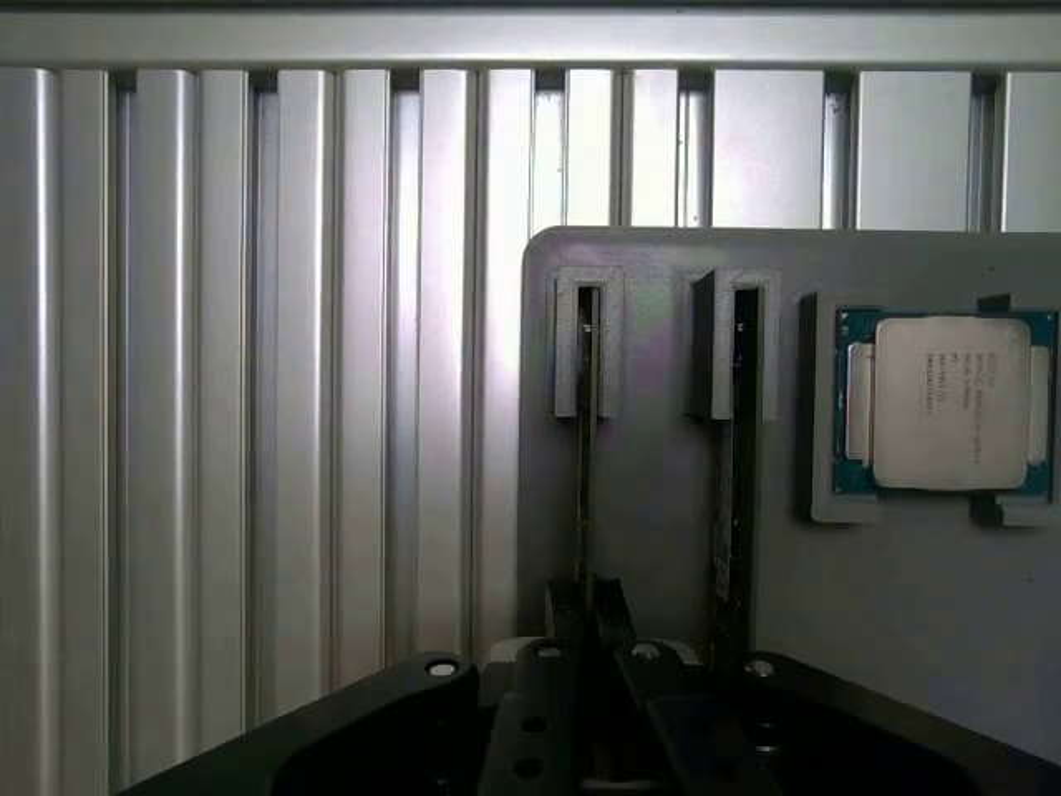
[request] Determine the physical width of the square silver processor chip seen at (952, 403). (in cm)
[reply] 3.9 cm
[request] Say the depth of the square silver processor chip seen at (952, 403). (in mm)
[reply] 157 mm
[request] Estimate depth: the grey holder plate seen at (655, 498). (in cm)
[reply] 17.4 cm
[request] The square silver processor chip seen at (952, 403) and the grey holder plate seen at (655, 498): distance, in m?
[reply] 0.076 m
